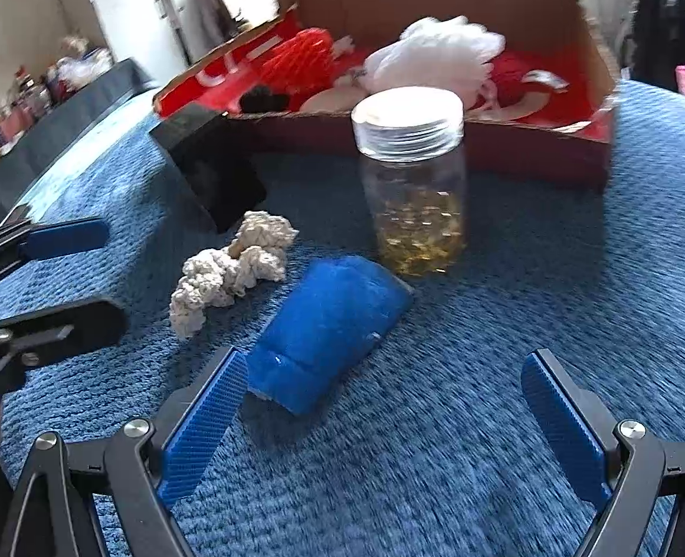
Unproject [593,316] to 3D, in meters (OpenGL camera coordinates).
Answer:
(0.108, -0.019, -0.132)

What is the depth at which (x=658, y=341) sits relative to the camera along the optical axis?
4.47 inches

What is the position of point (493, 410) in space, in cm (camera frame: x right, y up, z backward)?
(5.5, -5.1, -12.3)

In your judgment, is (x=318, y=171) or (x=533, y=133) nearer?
(x=533, y=133)

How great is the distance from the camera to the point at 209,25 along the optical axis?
5.193 feet

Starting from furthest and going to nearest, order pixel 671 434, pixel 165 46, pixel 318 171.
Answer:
pixel 165 46
pixel 318 171
pixel 671 434

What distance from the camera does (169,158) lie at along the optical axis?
18.4 centimetres

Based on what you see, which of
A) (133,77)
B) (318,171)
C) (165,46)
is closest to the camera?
(318,171)

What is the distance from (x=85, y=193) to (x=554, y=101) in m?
0.486

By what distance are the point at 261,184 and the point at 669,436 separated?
25.8cm

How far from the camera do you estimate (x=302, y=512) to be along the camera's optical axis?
0.115 meters

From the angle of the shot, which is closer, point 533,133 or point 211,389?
point 211,389

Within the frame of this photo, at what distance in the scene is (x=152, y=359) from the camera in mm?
174

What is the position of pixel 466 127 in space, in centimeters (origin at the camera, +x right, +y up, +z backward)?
(6.3, 7.8, -16.9)

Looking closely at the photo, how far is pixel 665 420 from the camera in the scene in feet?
0.307

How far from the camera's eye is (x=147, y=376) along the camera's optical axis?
16.8cm

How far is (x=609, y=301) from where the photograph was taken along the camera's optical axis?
5.24 inches

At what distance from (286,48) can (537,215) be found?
268mm

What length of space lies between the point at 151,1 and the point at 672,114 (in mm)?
2161

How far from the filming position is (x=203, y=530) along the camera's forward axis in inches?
4.52

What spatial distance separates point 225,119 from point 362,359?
0.490 feet

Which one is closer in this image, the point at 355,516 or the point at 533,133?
the point at 355,516

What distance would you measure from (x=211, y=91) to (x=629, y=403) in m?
0.417
